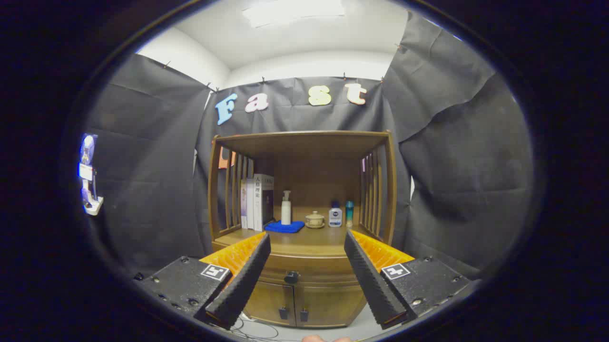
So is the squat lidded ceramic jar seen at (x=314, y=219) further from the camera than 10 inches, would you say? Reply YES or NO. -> YES
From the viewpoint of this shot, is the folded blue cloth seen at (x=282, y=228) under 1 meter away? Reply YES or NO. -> YES
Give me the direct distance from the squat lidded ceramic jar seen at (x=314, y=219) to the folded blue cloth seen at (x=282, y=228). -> Approximately 145 millimeters
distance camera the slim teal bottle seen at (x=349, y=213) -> Approximately 688 millimeters
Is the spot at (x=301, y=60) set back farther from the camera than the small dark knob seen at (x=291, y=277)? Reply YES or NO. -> YES
